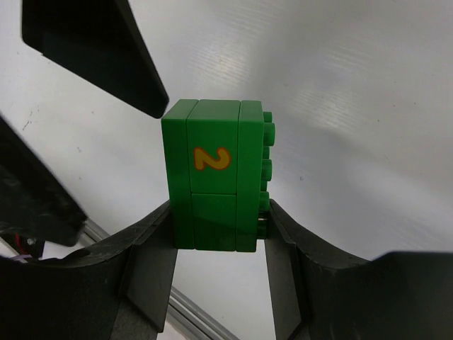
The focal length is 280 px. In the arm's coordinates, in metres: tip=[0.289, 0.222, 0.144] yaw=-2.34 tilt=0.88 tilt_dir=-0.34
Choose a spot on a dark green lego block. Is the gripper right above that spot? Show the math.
Dark green lego block: at (214, 210)
Spot straight below the gripper: (221, 203)
Gap right in the picture ≈ 0.011 m, ignoring height (the point only appears left of the landing spot because of the viewpoint)
Gap up in the picture ≈ 0.003 m
Picture right, in the arm's axes = (cos(yaw), sin(yaw)) = (cos(-2.34), sin(-2.34)) = (-0.696, -0.718)
Picture up, in the arm's axes = (-sin(yaw), cos(yaw)) = (0.718, -0.696)
Move = gap right * picture right + gap up * picture up = 0.011 * (-0.696, -0.718) + 0.003 * (0.718, -0.696) = (-0.006, -0.010) m
Target = tip + move = (0.289, 0.222) + (-0.006, -0.010) = (0.283, 0.212) m
Length of the move = sqrt((-0.006)^2 + (-0.010)^2) = 0.012 m
Lined up (within 0.02 m)? 0.012 < 0.02, so yes
